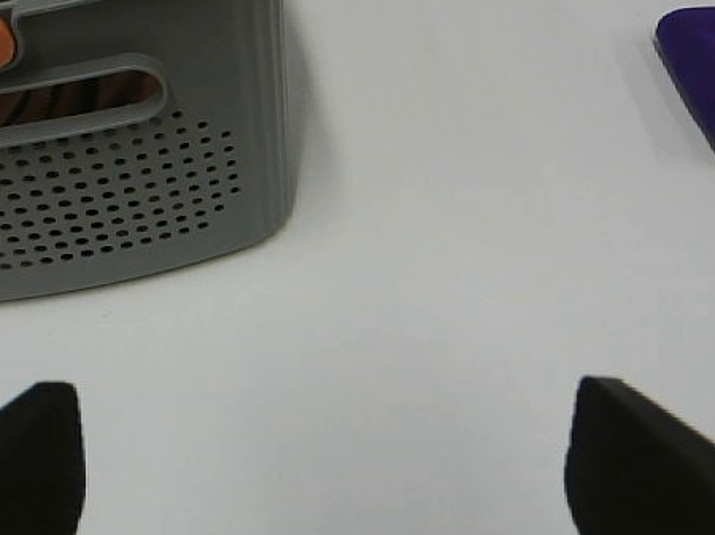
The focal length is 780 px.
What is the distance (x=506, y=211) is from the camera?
1.561ft

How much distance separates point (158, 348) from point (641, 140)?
32.8 cm

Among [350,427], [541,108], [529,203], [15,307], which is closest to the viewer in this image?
[350,427]

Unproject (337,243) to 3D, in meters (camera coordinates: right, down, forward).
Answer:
(-0.012, -0.014, 0.461)

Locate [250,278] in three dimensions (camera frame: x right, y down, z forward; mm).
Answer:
(-61, 6, 446)

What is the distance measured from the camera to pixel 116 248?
0.412m

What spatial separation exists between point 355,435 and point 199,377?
0.087 metres

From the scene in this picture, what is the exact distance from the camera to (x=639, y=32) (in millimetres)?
580

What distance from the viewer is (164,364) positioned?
1.350ft

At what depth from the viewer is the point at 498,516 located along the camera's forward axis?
0.365 metres

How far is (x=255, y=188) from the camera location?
16.30 inches

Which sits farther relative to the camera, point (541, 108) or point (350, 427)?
point (541, 108)

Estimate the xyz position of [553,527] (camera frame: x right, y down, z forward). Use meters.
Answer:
(0.087, 0.116, 0.362)

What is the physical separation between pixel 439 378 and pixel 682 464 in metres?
0.315

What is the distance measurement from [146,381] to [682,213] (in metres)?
0.322

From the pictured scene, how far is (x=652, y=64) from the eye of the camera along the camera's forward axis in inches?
21.99

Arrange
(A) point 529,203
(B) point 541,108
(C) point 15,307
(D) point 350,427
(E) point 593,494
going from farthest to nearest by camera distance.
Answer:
(B) point 541,108, (A) point 529,203, (C) point 15,307, (D) point 350,427, (E) point 593,494

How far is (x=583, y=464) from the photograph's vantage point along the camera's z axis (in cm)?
11.9

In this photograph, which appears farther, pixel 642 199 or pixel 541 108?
pixel 541 108

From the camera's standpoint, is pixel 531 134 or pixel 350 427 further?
pixel 531 134

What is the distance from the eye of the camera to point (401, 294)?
1.440 ft

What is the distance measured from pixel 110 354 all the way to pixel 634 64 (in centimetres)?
40.4

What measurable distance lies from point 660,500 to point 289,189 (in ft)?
1.224
